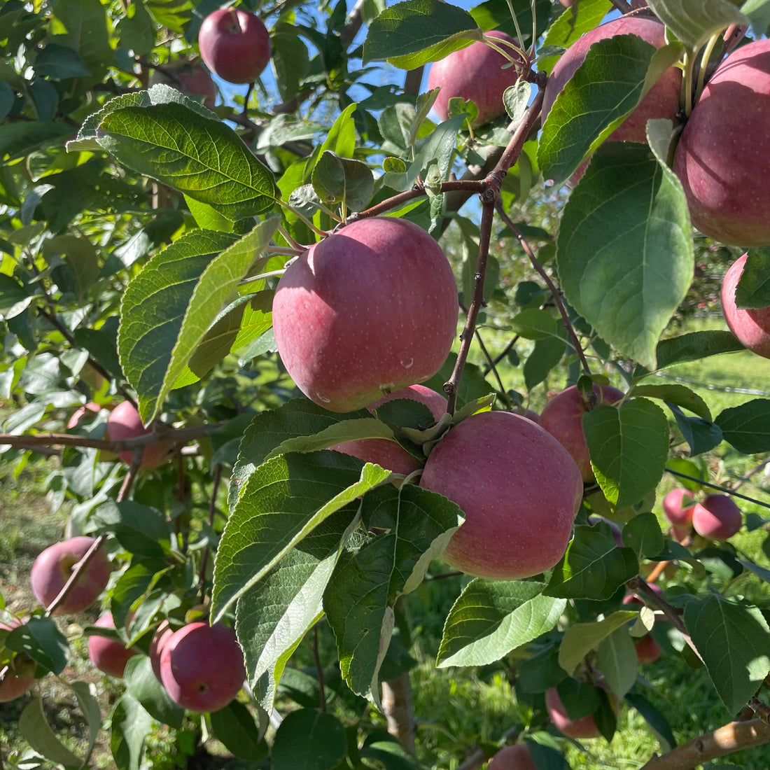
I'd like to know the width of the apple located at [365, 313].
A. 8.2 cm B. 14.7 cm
A.

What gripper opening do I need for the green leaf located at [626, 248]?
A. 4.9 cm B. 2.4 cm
A.

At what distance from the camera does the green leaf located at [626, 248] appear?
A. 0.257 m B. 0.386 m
B.

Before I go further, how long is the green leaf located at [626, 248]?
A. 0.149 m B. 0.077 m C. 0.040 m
B.

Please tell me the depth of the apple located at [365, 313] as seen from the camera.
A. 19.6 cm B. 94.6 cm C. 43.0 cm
C.

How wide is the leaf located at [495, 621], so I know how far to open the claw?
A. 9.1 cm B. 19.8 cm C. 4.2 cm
C.

